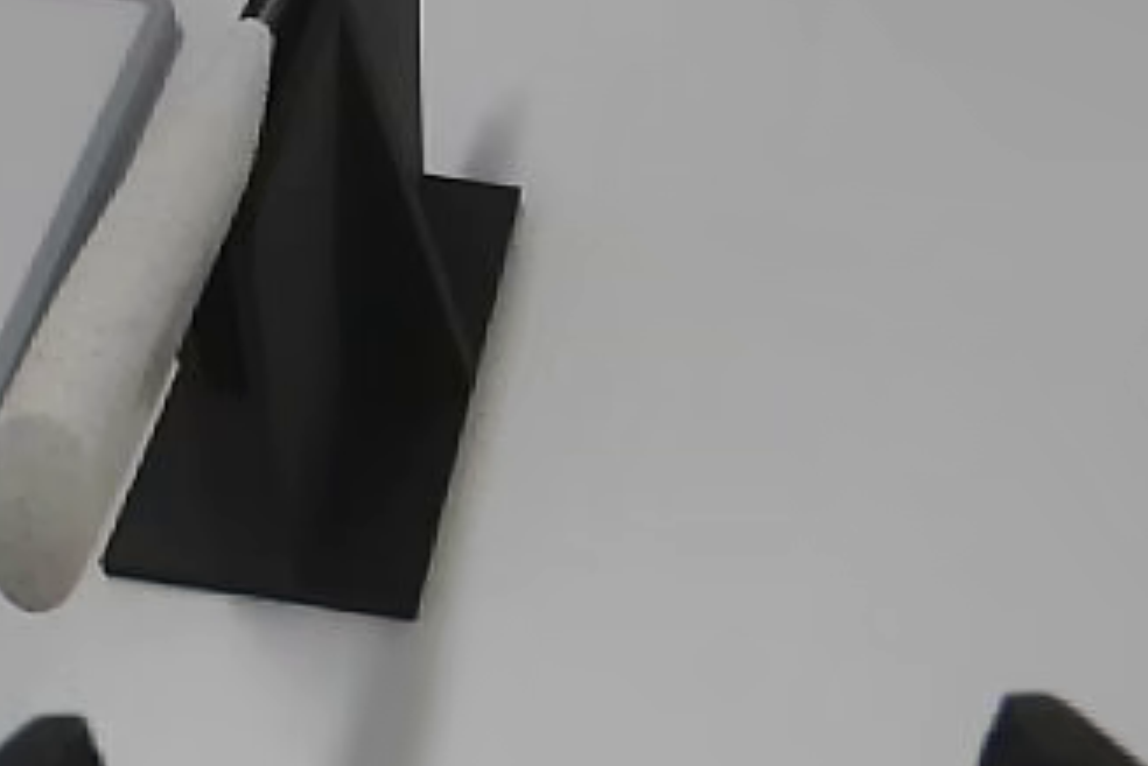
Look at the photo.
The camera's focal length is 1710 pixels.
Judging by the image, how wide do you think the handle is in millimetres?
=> 20mm
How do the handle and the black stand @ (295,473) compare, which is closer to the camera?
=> The handle
